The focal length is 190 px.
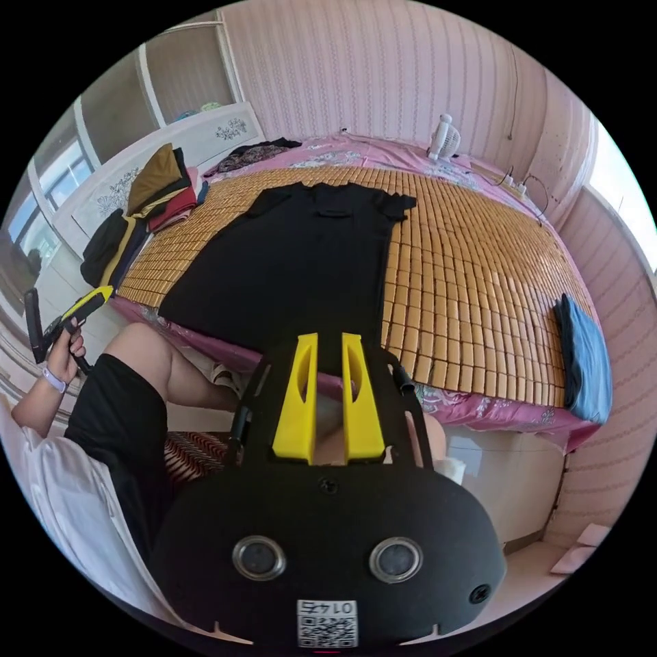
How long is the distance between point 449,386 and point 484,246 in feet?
1.292

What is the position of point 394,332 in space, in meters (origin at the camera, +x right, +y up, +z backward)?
(0.100, 0.004, -0.284)

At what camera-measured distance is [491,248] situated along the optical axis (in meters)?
0.358

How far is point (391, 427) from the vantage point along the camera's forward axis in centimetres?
6.4

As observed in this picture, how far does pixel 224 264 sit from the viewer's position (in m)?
0.389

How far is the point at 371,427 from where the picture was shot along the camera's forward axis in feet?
0.212

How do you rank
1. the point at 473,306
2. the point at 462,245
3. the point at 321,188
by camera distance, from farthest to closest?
the point at 321,188, the point at 462,245, the point at 473,306

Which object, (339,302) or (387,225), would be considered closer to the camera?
(339,302)

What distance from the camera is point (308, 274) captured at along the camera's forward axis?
1.140ft

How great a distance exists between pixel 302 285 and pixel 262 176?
0.774 metres

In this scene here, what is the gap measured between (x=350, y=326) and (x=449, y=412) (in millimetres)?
215

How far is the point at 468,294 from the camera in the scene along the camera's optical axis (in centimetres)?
30.5

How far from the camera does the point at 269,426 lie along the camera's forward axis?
6.5cm

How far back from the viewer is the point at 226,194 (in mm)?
636

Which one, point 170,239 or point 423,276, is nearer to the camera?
point 423,276

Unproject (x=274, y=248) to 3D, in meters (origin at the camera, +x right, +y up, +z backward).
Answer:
(-0.123, 0.194, -0.395)

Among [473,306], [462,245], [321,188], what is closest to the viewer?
[473,306]

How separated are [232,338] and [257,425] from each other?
0.280m

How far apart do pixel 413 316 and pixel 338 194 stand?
465mm

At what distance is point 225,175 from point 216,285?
1.074 metres

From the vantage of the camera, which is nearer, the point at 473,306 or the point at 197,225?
the point at 473,306

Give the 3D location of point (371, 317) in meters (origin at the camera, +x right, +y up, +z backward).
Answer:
(0.067, 0.027, -0.293)

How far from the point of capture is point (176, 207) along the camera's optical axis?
53.6 cm
